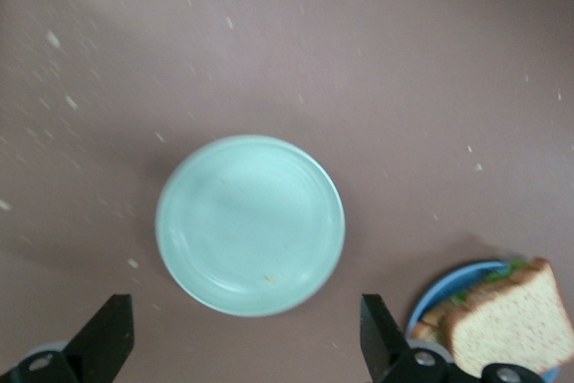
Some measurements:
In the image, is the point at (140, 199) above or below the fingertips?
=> above
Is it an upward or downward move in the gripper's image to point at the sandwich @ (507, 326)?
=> down
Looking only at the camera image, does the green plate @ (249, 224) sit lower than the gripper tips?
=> no
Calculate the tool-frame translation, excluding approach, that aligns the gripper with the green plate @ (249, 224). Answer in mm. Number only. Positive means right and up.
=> -16, -39
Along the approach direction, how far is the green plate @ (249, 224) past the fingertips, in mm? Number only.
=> 268
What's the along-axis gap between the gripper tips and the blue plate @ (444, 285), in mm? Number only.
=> 275
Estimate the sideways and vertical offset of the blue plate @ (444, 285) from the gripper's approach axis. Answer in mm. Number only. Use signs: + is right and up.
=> 211, -114
